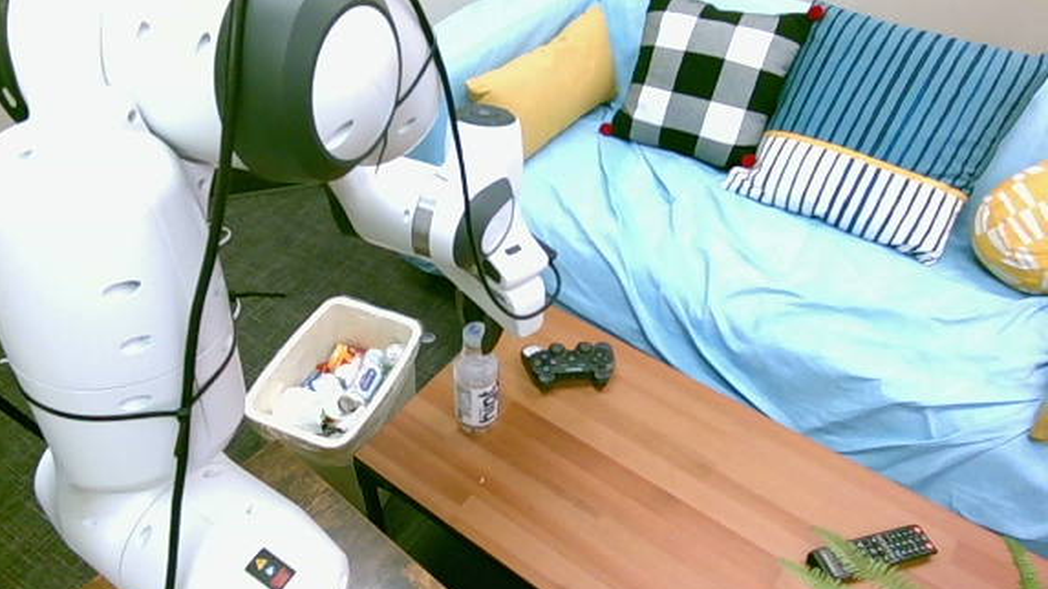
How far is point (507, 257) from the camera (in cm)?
80.1
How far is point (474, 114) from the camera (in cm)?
72.5
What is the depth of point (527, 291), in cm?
81.5
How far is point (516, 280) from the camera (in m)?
0.796
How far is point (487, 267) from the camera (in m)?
0.807
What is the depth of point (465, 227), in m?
0.685
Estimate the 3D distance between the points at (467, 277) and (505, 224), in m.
0.165
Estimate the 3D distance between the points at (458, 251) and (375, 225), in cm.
9.2
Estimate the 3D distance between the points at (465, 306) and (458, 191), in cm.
28.4
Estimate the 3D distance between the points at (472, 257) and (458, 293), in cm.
24.0
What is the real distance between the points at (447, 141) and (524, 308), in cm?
20.7
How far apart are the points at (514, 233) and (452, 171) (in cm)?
14.2
